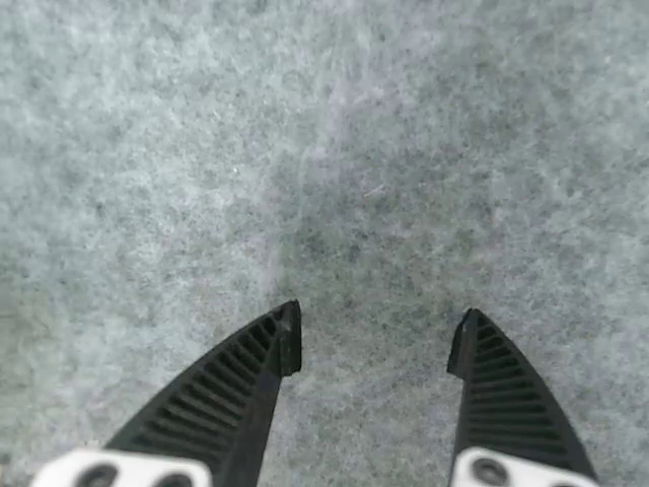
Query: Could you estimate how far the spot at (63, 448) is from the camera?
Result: Roughly 13.6 cm.
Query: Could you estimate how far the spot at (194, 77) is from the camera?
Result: Roughly 12.2 cm.
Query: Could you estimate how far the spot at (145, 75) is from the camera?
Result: Roughly 12.2 cm.
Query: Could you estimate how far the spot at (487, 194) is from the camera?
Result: Roughly 12.1 cm.
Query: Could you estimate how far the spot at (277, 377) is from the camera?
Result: Roughly 10.8 cm.
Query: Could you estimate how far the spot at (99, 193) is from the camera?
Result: Roughly 12.7 cm.
